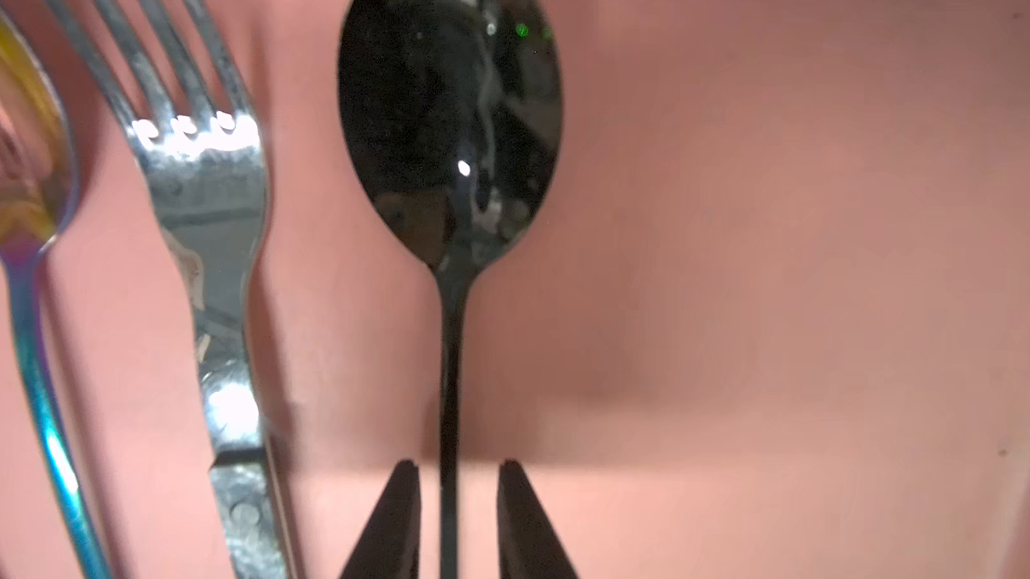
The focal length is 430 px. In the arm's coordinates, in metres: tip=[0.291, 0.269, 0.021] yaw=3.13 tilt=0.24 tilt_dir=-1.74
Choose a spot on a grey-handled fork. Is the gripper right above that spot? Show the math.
Grey-handled fork: pixel (210, 193)
Where the gripper would land: (457, 454)
Error right in the picture ≈ -0.050 m
Error up in the picture ≈ 0.059 m
Picture right, in the arm's axes = (cos(yaw), sin(yaw)) = (cos(3.13), sin(3.13)) = (-1.000, 0.012)
Picture up, in the arm's axes = (-sin(yaw), cos(yaw)) = (-0.012, -1.000)
Move = error right × picture right + error up × picture up = -0.050 × (-1.000, 0.012) + 0.059 × (-0.012, -1.000) = (0.049, -0.060) m
New position = tip + move = (0.291, 0.269) + (0.049, -0.060) = (0.340, 0.209) m
Distance to move = √(0.049² + (-0.060)²) = 0.077 m
Lined up (within 0.02 m)? 0.077 ≥ 0.02, so no
